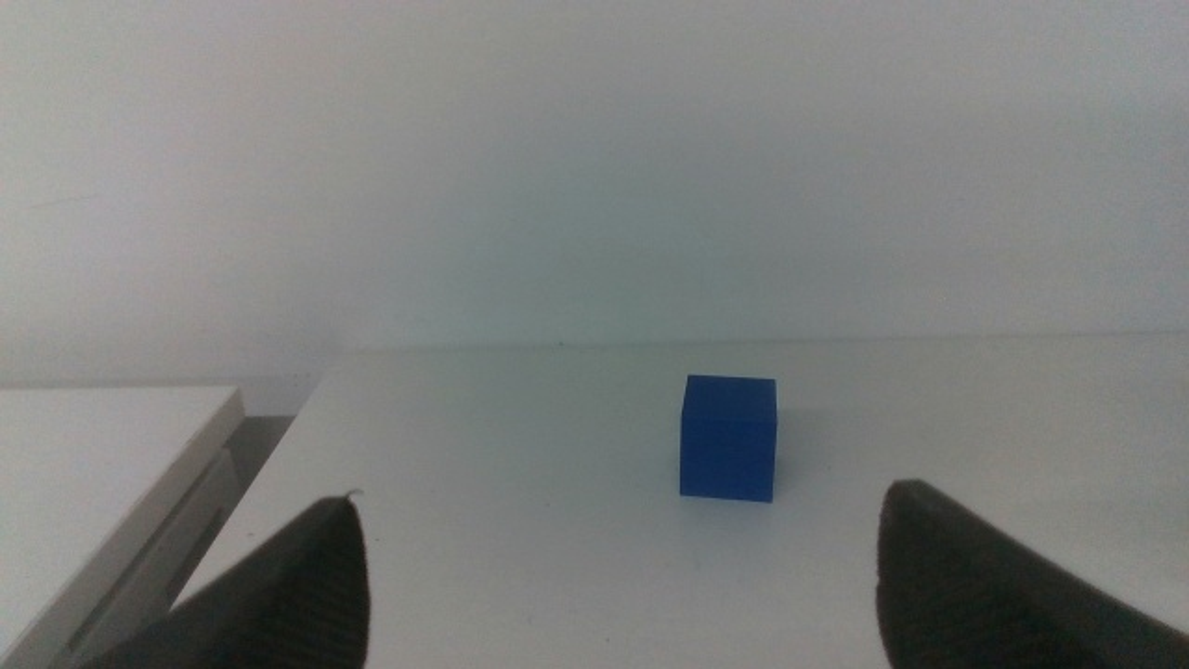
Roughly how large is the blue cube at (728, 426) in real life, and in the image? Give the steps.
Actual size ≈ 6.6 cm
Edges: (725, 497), (731, 378)
Apparent size = √((731 - 725)² + (497 - 378)²) = 119 px
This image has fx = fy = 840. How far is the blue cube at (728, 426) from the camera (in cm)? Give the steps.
Depth = focal length · actual size / apparent size = 840 · 6.6 / 119 = 46.6 cm
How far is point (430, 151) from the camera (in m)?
0.59
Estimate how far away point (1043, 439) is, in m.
0.50
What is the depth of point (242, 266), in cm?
62.5
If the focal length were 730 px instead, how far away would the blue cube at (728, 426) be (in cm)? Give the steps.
Depth = focal length · actual size / apparent size = 730 · 6.6 / 119 = 40.5 cm
